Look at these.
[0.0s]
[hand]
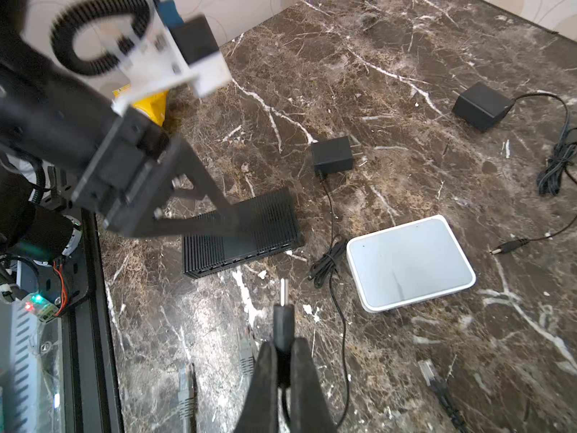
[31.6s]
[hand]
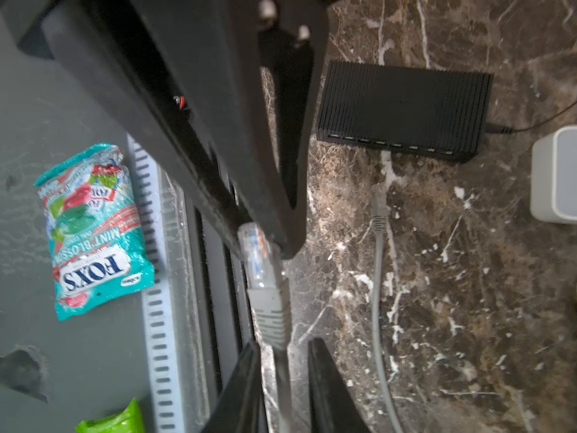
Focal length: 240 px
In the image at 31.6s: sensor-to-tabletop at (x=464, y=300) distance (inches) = 8.5
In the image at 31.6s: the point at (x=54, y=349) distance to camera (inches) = 11.7
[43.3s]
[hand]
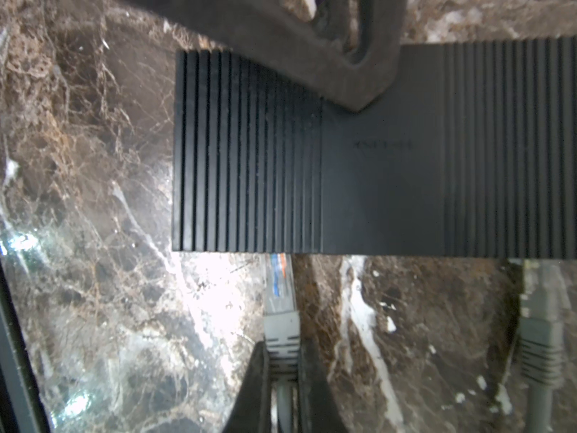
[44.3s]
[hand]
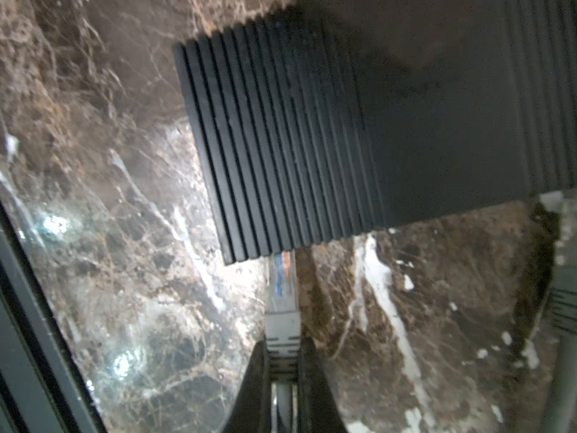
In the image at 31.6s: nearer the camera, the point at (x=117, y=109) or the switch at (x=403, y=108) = point at (x=117, y=109)
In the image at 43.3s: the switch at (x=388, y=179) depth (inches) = 3.2
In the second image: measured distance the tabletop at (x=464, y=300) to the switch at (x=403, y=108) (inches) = 6.6
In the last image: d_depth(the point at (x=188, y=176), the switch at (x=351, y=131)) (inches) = 1.3
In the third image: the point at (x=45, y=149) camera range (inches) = 4.5
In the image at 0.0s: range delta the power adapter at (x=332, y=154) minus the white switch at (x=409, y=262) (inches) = 2.5
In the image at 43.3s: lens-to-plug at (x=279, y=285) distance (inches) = 3.3
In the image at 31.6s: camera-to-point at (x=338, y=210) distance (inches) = 9.7
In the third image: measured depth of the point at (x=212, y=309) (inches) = 4.2
